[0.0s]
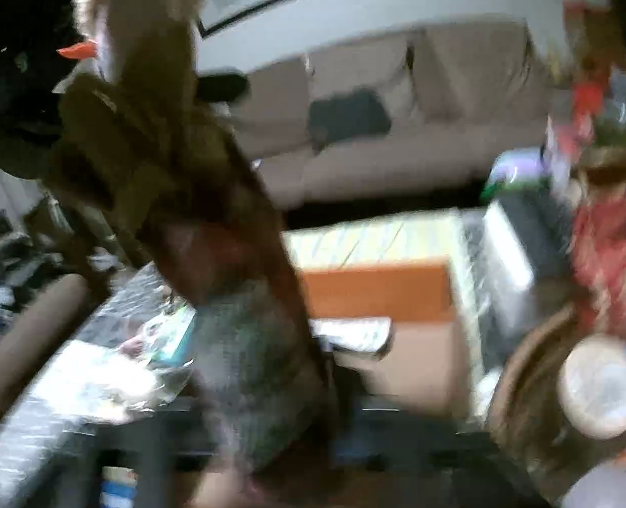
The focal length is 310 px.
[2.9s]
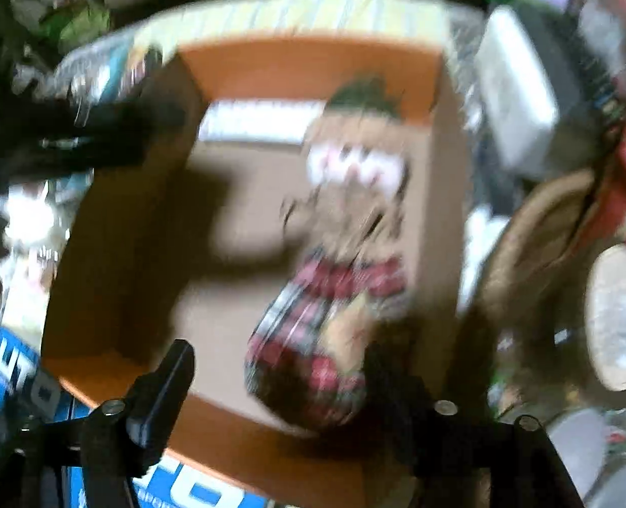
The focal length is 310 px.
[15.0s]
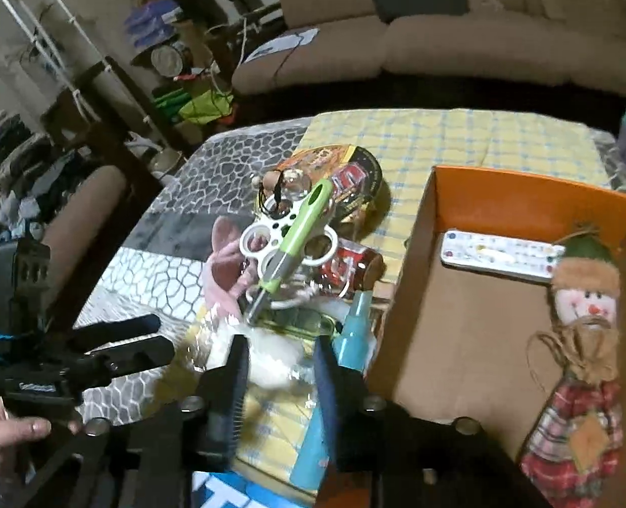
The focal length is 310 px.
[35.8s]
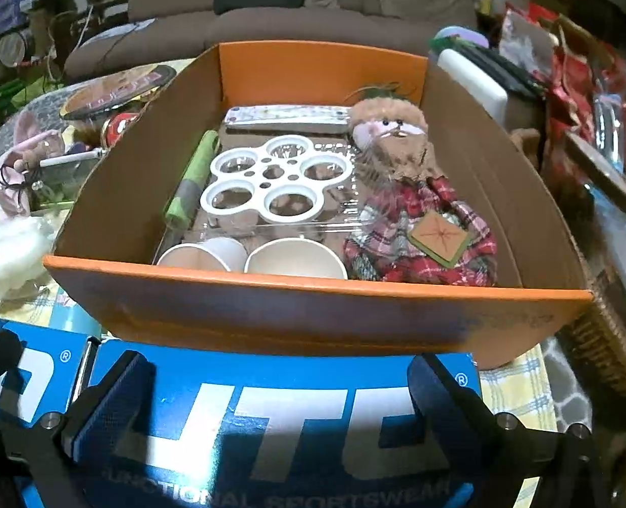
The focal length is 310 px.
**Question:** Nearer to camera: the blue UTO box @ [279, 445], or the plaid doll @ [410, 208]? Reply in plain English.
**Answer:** That's the blue UTO box.

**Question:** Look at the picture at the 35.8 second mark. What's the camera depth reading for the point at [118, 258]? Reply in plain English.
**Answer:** Close to 148 mm.

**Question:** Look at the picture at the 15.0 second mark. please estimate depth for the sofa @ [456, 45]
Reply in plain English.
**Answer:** The sofa @ [456, 45] sits about 714 mm away.

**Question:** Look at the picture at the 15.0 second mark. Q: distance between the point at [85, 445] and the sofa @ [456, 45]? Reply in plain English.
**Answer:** Looks like 1072 mm.

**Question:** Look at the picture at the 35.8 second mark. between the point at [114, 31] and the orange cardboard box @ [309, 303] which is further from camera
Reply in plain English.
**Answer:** The point at [114, 31] is deeper.

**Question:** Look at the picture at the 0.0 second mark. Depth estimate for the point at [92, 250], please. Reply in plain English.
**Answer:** It's about 1507 mm away.

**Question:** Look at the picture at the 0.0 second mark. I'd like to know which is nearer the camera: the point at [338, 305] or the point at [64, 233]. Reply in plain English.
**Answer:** The closer one is the point at [338, 305].

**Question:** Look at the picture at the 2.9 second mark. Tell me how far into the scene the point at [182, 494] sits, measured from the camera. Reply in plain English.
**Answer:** I'd estimate 186 mm.

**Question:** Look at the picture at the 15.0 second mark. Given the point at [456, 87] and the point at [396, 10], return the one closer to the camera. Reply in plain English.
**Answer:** The point at [456, 87].

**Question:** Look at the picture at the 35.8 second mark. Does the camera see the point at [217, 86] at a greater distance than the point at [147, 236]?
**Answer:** Yes.

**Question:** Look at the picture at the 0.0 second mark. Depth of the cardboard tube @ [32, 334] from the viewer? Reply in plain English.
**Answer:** That's 787 mm.

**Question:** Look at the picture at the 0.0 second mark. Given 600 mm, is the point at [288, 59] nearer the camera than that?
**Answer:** No.

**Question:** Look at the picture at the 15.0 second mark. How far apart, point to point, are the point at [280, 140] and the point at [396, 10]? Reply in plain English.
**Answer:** approx 914 mm

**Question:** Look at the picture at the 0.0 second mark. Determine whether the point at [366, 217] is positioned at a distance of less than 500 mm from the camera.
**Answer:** No.

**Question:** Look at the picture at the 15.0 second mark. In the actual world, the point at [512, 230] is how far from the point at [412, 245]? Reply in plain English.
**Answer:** About 143 mm, straight-line.

